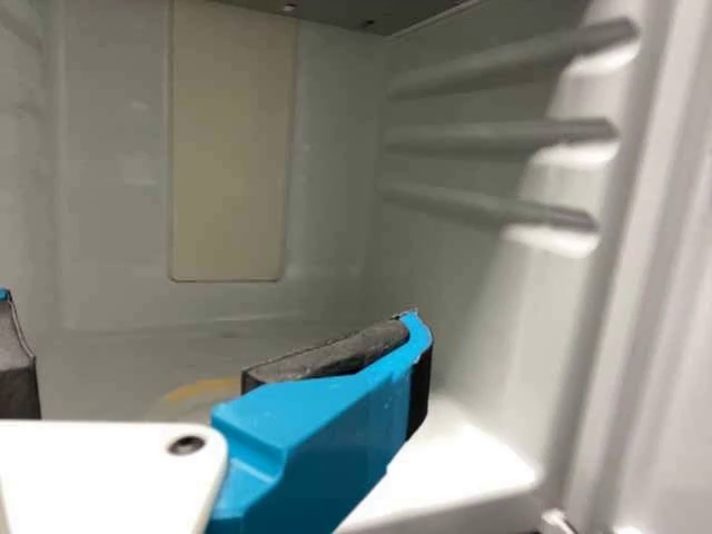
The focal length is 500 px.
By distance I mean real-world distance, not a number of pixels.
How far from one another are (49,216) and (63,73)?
11.5cm

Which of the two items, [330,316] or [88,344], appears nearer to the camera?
[88,344]

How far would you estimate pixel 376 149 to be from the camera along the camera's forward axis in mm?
502

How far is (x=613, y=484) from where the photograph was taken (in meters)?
0.24

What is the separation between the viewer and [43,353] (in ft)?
1.31

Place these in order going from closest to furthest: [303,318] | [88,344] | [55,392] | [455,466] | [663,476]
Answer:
[663,476], [455,466], [55,392], [88,344], [303,318]

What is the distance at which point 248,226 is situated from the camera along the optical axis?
0.48 meters

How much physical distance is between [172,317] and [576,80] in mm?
391

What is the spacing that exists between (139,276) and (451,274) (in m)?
0.28

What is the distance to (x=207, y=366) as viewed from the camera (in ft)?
1.32

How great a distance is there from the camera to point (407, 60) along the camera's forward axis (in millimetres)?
446

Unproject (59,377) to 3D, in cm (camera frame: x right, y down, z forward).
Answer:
(-21.1, 8.2, 36.2)

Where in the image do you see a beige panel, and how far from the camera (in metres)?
(228, 146), 0.461 metres

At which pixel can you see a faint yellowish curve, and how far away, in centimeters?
(198, 389), 31.7 centimeters

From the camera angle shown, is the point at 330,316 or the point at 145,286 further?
the point at 330,316

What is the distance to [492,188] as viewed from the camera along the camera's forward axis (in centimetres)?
33.1

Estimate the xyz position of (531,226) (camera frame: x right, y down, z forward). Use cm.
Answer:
(10.5, -2.2, 29.4)

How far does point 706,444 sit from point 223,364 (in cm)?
32.4

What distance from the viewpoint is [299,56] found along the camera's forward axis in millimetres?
468
